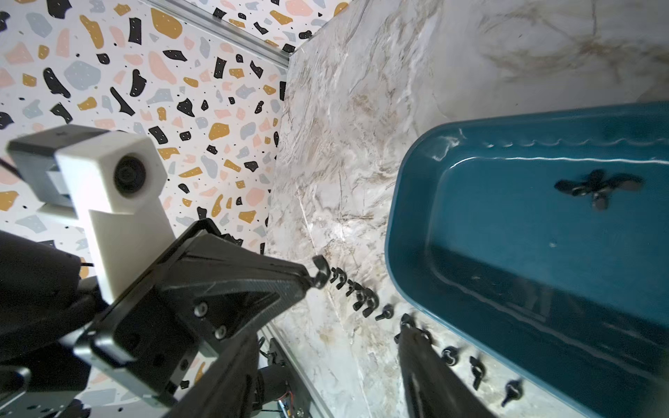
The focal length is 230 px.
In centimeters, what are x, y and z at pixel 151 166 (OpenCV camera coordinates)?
(-9.2, -2.0, 12.1)

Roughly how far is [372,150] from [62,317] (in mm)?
368

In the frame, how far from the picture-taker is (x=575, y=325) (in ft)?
0.594

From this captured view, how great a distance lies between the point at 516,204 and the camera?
21.7 centimetres

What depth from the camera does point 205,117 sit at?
0.659m

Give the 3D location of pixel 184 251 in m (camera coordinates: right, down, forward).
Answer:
(-0.090, 0.026, 0.145)

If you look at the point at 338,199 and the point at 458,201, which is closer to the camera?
the point at 458,201

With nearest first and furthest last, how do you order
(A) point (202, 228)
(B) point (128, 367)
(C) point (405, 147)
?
1. (B) point (128, 367)
2. (A) point (202, 228)
3. (C) point (405, 147)

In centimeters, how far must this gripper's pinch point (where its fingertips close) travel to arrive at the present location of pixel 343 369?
36.7

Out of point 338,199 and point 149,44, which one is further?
point 149,44

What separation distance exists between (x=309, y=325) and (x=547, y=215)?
0.436 m

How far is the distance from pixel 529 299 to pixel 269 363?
1.947 ft

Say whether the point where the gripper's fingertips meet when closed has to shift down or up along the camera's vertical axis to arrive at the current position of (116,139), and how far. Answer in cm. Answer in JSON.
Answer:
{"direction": "up", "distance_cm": 8.0}

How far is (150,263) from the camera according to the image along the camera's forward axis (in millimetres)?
144

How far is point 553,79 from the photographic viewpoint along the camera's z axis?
20.7 cm

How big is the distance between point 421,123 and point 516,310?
0.730 ft

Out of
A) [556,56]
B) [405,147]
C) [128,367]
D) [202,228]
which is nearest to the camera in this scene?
[128,367]

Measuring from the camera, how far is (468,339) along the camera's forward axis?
183 millimetres

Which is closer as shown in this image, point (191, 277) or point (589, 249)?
point (191, 277)

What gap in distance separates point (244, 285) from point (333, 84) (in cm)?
46.4

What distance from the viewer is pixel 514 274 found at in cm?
21.4

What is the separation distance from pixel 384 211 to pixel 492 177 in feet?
0.484

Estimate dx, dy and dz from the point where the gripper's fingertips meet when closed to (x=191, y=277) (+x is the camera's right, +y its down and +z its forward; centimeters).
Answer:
(-7.4, -1.6, 3.0)

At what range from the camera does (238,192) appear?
0.739 meters

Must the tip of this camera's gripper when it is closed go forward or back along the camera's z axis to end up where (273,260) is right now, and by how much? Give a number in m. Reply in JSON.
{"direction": "forward", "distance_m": 0.041}

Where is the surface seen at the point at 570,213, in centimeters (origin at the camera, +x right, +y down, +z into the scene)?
(19.4, 0.4, 18.8)

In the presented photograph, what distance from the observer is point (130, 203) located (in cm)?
11.1
